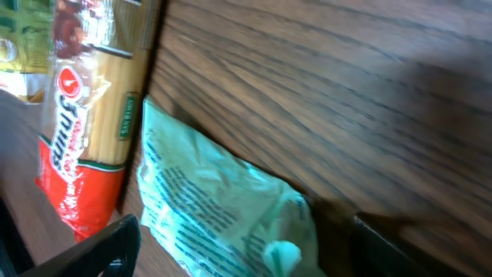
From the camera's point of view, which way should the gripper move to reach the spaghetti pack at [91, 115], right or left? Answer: left
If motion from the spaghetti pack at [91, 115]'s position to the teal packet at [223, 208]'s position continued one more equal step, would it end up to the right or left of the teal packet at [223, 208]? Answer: right
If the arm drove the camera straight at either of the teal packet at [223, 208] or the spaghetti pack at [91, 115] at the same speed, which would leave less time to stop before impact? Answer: the teal packet
